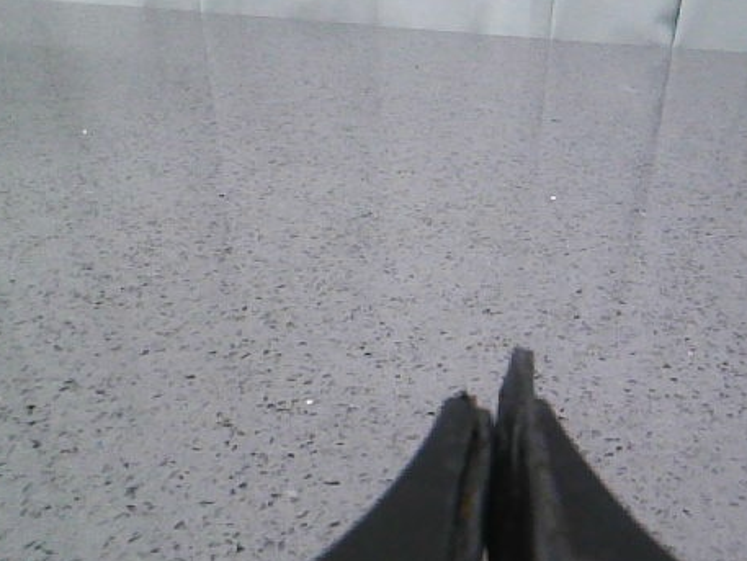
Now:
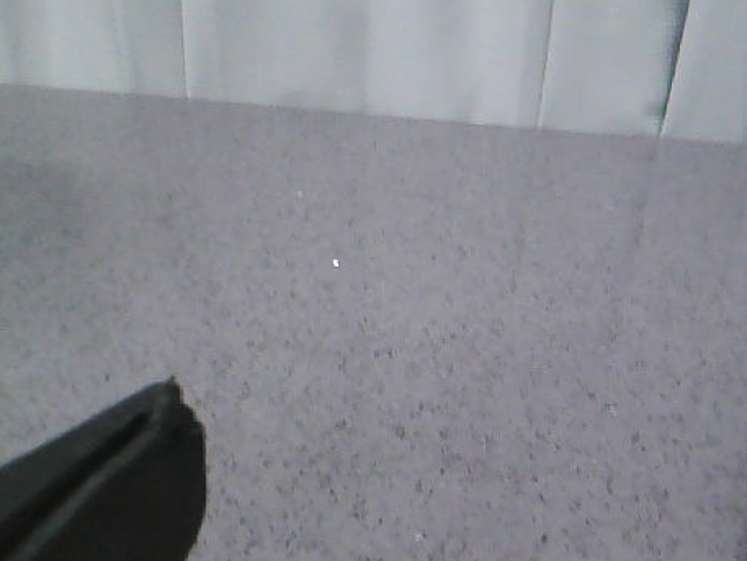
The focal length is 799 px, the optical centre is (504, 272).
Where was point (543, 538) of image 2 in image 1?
[574, 292]
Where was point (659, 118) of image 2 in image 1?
[671, 29]
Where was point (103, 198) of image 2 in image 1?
[119, 69]
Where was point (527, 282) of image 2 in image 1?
[546, 132]
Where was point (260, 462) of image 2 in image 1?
[283, 235]
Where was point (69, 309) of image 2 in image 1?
[86, 136]
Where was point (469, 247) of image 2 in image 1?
[487, 110]
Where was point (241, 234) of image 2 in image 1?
[257, 95]
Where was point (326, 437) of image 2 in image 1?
[349, 222]
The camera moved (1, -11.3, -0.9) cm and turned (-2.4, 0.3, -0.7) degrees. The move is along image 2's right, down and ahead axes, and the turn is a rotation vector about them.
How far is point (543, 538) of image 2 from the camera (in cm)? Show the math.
In image 1: (574, 292)
Lens distortion: small
Corrected for the turn = (574, 292) rotated by (2.4, -0.3, 0.7) degrees = (570, 259)
Shift in y = 259 - 538 = -279 px
Pixels from centre = 259 - 272 = -13 px
Depth = (focal length * move down - pixels from centre * move ahead) / shift = (799 * (-11.3) - (-13) * (-0.9)) / (-279) = (-9028.7 - 11.7) / (-279) = -9040.4 / (-279) = 32.4 cm
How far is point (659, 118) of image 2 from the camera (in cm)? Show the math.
In image 1: (671, 29)
Lens distortion: small
Corrected for the turn = (671, 29) rotated by (2.4, -0.3, 0.7) degrees = (672, -6)
Shift in y = -6 - 118 = -124 px
Pixels from centre = -6 - 272 = -278 px
Depth = (focal length * move down - pixels from centre * move ahead) / shift = (799 * (-11.3) - (-278) * (-0.9)) / (-124) = (-9028.7 - 250.2) / (-124) = -9278.9 / (-124) = 74.8 cm
